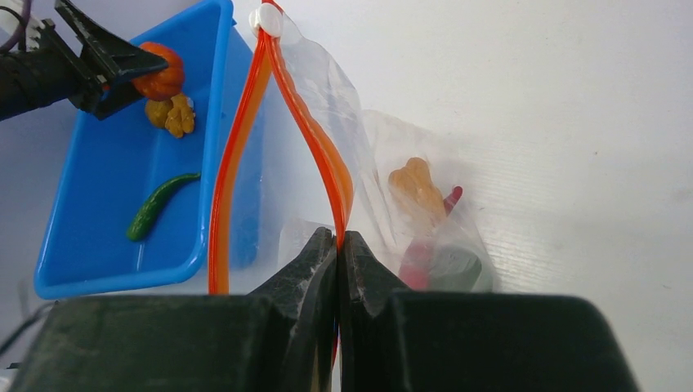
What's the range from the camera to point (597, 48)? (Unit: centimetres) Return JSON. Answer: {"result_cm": 36.2}
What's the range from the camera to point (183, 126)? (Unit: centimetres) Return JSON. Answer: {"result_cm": 60.3}
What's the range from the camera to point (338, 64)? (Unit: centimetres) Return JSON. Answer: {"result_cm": 51.0}
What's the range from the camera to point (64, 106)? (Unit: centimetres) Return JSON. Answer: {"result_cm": 60.0}
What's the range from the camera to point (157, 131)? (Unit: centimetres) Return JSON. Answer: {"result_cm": 65.7}
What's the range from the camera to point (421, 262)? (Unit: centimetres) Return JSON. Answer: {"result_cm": 33.9}
